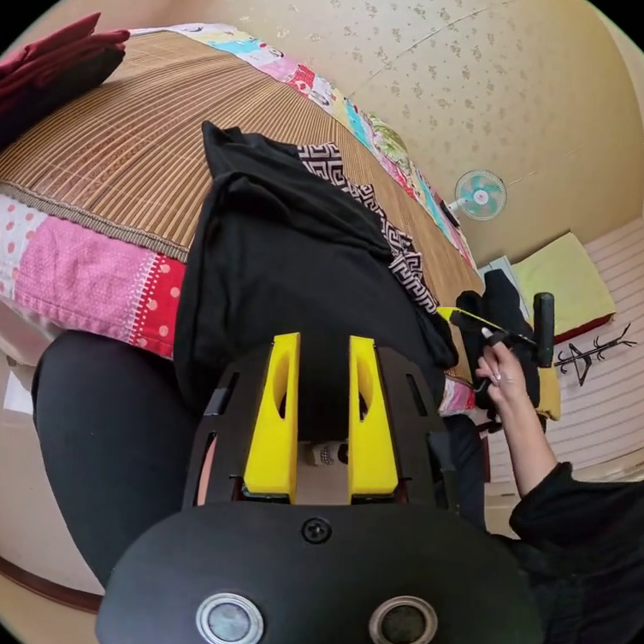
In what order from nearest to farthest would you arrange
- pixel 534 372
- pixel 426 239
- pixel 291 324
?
pixel 291 324 < pixel 534 372 < pixel 426 239

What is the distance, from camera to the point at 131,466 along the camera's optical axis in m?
0.105

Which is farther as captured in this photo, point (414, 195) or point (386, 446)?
point (414, 195)

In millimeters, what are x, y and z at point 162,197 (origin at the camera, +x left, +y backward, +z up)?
(147, -183, 118)

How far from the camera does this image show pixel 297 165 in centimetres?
33.5

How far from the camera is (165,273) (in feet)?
0.542

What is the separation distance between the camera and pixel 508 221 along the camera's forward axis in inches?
64.57

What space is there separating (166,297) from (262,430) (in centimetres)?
14.4

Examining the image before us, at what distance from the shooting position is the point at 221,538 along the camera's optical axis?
1.52 inches

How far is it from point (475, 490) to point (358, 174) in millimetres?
793

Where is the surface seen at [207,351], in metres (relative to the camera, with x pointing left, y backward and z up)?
(0.088, -0.173, -0.021)

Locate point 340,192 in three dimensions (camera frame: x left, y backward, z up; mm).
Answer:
(-30, -369, 214)

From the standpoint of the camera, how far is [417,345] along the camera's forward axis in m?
0.378

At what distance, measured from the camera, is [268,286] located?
219 mm

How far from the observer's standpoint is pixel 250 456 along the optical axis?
0.065 m

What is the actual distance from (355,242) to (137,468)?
35.7 centimetres

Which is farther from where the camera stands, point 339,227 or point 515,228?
point 515,228

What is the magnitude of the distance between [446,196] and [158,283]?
2.017 m

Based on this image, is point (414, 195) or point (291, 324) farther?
point (414, 195)

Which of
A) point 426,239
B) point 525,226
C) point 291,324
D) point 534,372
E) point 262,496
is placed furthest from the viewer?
point 525,226

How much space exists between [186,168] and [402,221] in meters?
0.608

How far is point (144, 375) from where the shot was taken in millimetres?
149

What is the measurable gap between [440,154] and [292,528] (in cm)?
191.8
